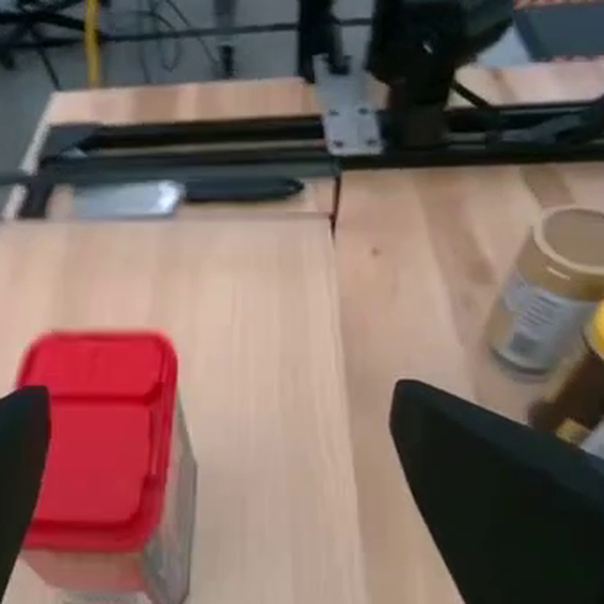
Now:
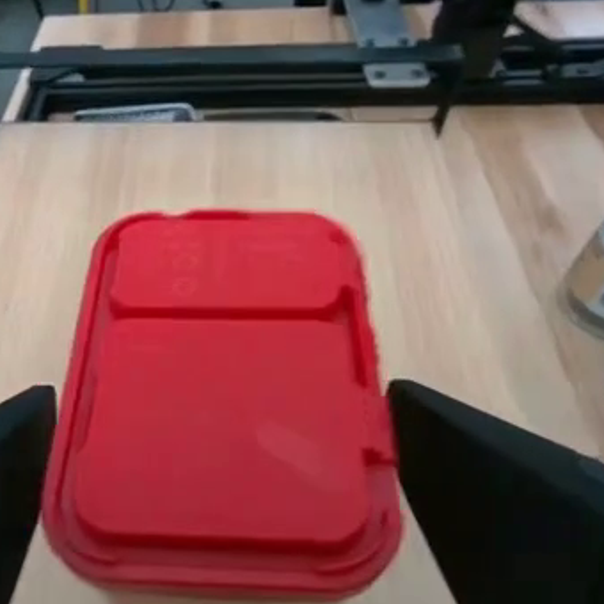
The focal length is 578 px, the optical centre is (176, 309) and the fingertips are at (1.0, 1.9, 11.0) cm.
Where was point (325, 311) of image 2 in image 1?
[145, 397]
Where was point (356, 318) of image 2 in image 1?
[161, 401]
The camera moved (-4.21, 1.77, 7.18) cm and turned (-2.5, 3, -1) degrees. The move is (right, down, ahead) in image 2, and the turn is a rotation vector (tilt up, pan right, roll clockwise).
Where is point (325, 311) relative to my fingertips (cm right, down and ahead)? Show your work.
Match in image 1: (145, 397)
Lens distortion: small
With the camera's turn undone = (145, 397) rotated by (2.5, -3, 1) degrees = (113, 371)
Disparity in x = 113 - 325 = -212 px
Pixels from centre = 113 - 176 = -63 px
Depth = (focal length * move right - pixels from centre * move ahead) / disparity = (578 * (-4.21) - (-63) * 7.18) / (-212) = (-2433.38 - (-452.34)) / (-212) = -1981.04 / (-212) = 9.3 cm
Right of the camera = (x - centre x) * depth / focal length = (325 - 176) * 9.3 / 578 = 2.4 cm
Down from the camera = (y - centre y) * depth / focal length = (311 - 309) * 9.3 / 578 = 0.0 cm
From the fingertips = (right, down, depth) - fingertips = (2.4, 0.0, 9.3) - (1.0, 1.9, 11.0) = (1.4, -1.9, -1.7) cm
Is that point where the fingertips would close? no
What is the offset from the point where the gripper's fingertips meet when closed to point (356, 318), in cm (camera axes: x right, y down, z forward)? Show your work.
Match in image 1: (161, 401)
Lens distortion: small
With the camera's turn undone = (161, 401) rotated by (2.5, -3, 1) degrees = (129, 375)
Disparity in x = 129 - 356 = -227 px
Pixels from centre = 129 - 176 = -47 px
Depth = (focal length * move right - pixels from centre * move ahead) / disparity = (578 * (-4.21) - (-47) * 7.18) / (-227) = (-2433.38 - (-337.46)) / (-227) = -2095.92 / (-227) = 9.2 cm
Right of the camera = (x - centre x) * depth / focal length = (356 - 176) * 9.2 / 578 = 2.9 cm
Down from the camera = (y - centre y) * depth / focal length = (318 - 309) * 9.2 / 578 = 0.1 cm
From the fingertips = (right, down, depth) - fingertips = (2.9, 0.1, 9.2) - (1.0, 1.9, 11.0) = (1.9, -1.8, -1.8) cm
Is that point where the fingertips would close? no
